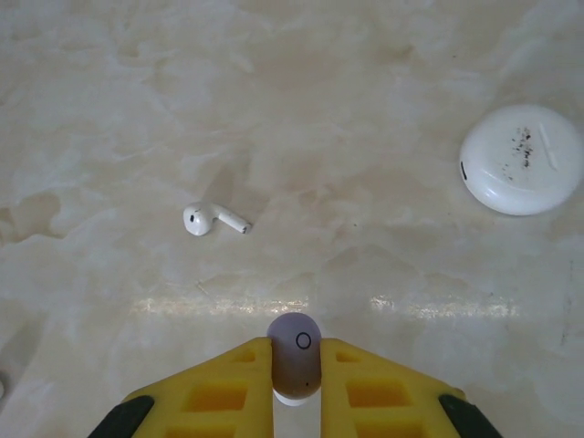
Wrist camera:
[request] Does the spot at <255, 51> lie beyond 9 cm of the camera?
1. No
2. Yes
[reply] 2. Yes
[request] Does the spot at <233, 83> lie beyond 10 cm of the camera?
1. No
2. Yes
[reply] 2. Yes
[request] Does the spot at <146, 347> lie beyond 7 cm of the camera?
1. No
2. Yes
[reply] 2. Yes
[request] Does the spot at <57, 196> lie beyond 10 cm of the camera?
1. No
2. Yes
[reply] 2. Yes
[request] Does the spot at <550, 86> lie beyond 10 cm of the camera?
1. Yes
2. No
[reply] 1. Yes
[request] Does the spot at <426, 95> lie beyond 10 cm of the camera?
1. No
2. Yes
[reply] 2. Yes
